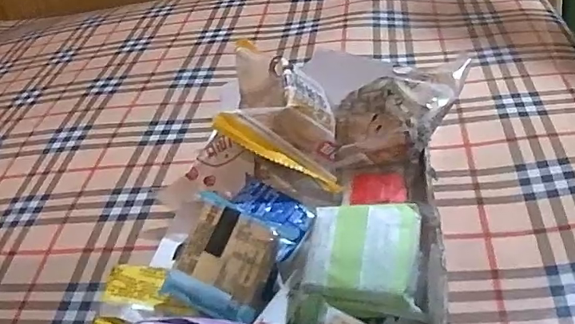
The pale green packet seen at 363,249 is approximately 2 in in width.
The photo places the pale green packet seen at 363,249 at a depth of 11 in.
